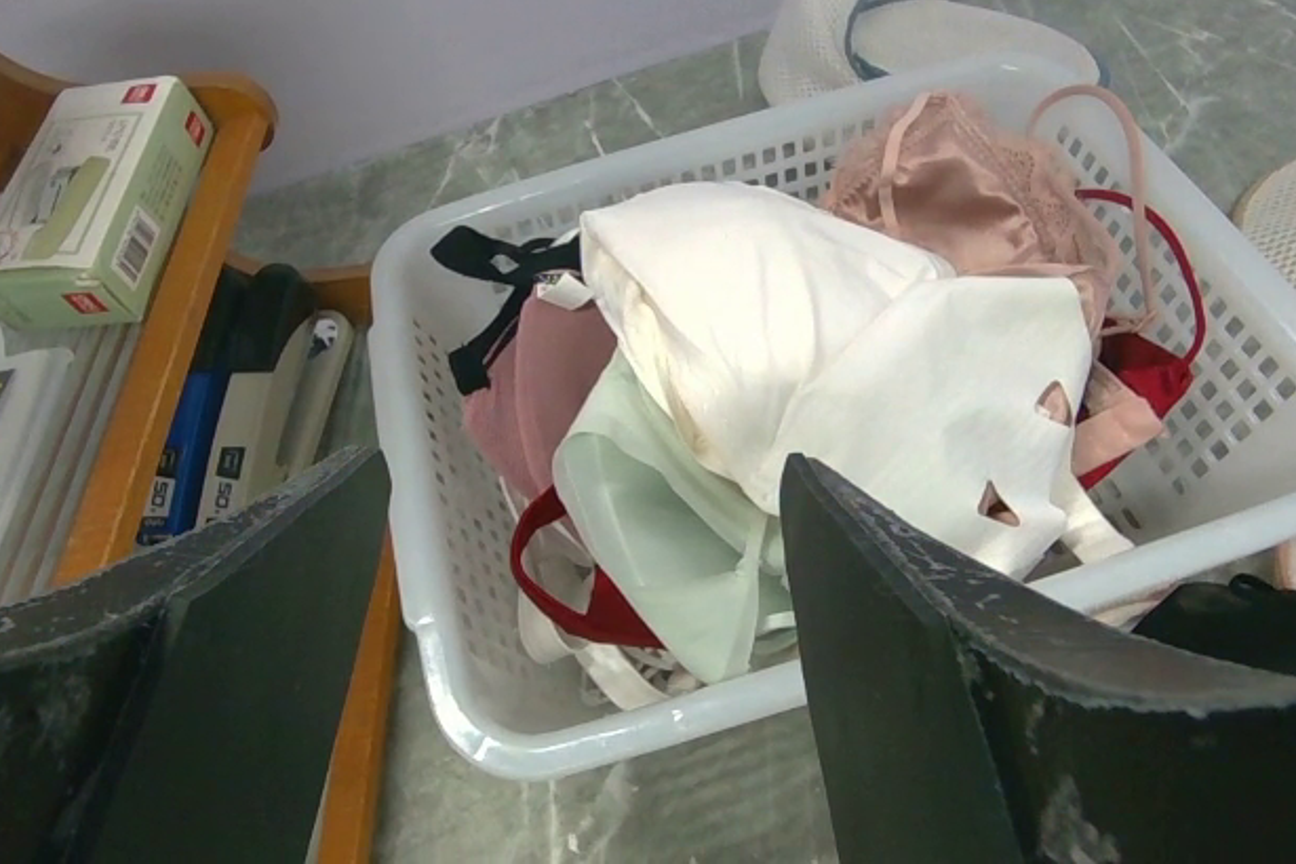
If the white basket at <1275, 458> were slid straight up to the top edge of the photo, would it still be in the left half?
Answer:
no
If the white basket at <1275, 458> is the target, which direction of camera turn would worsen the aim, left or right?
Answer:
left
